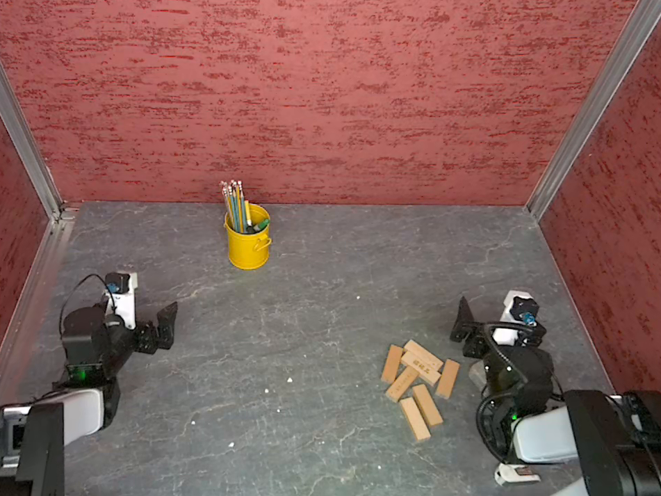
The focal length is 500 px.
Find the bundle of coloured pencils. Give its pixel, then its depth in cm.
(240, 214), 105.3 cm
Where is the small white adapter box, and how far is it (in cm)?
(505, 473), 82.3 cm
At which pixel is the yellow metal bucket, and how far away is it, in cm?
(248, 250), 106.0 cm
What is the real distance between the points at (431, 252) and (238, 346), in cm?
50.2
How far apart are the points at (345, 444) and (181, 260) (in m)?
0.528
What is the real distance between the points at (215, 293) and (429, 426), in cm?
49.3
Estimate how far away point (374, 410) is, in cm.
91.7
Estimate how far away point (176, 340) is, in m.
1.003
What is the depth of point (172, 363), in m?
0.973
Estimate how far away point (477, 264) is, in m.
1.139
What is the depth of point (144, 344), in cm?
84.1
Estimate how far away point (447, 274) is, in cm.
111.9
